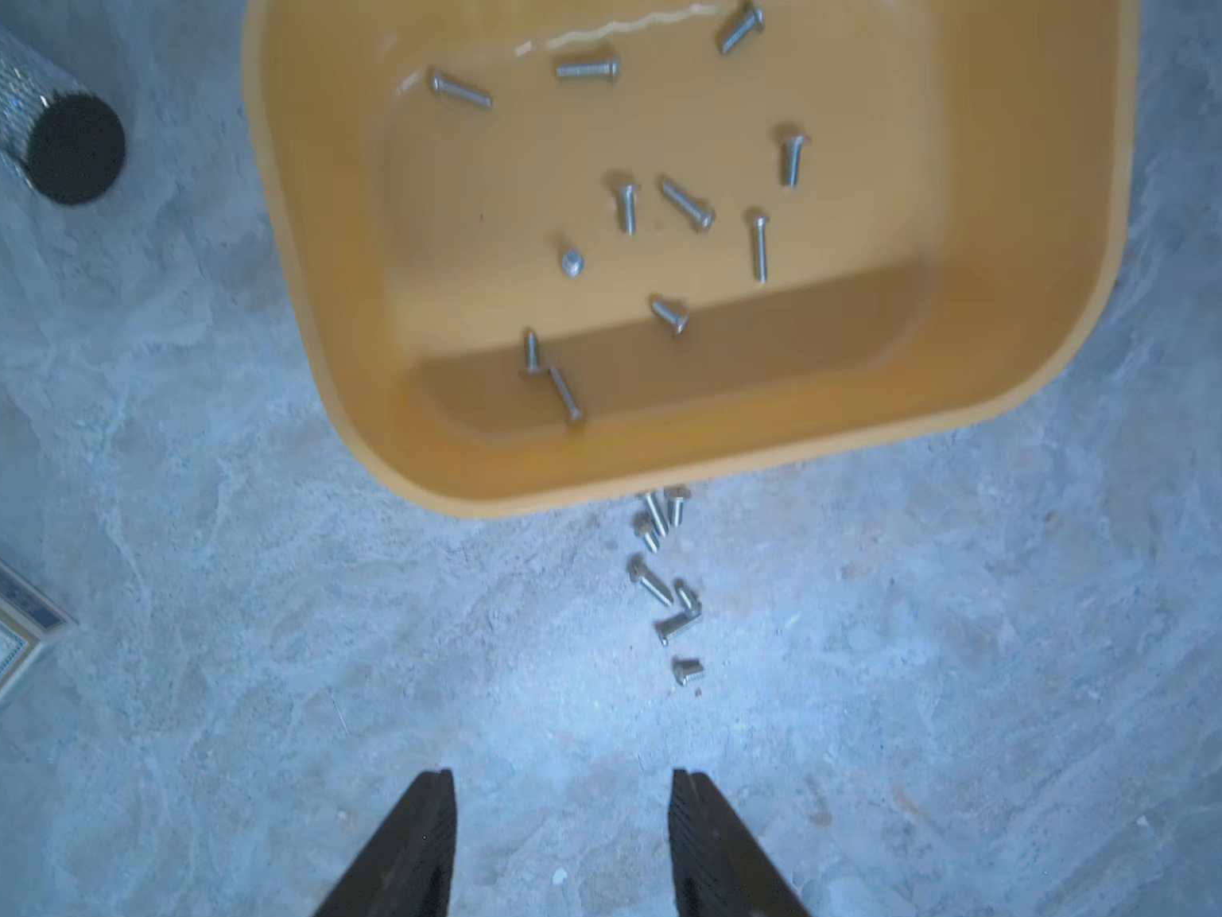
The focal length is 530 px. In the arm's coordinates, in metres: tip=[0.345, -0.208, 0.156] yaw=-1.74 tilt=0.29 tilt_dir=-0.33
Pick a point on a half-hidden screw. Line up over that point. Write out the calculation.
Half-hidden screw: pixel (441, 84)
Where the gripper would land: (557, 540)
Offset right in the picture ≈ -0.041 m
Offset up in the picture ≈ 0.163 m
Picture right, in the arm's axes = (cos(yaw), sin(yaw)) = (cos(-1.74), sin(-1.74)) = (-0.168, -0.986)
Picture up, in the arm's axes = (-sin(yaw), cos(yaw)) = (0.986, -0.168)
Move = offset right * picture right + offset up * picture up = -0.041 * (-0.168, -0.986) + 0.163 * (0.986, -0.168) = (0.168, 0.013) m
Goal = tip + move = (0.345, -0.208) + (0.168, 0.013) = (0.513, -0.195) m
Distance to move = sqrt(0.168^2 + 0.013^2) = 0.169 m
Lined up before the move (within 0.02 m)? 0.169 >= 0.02, so no
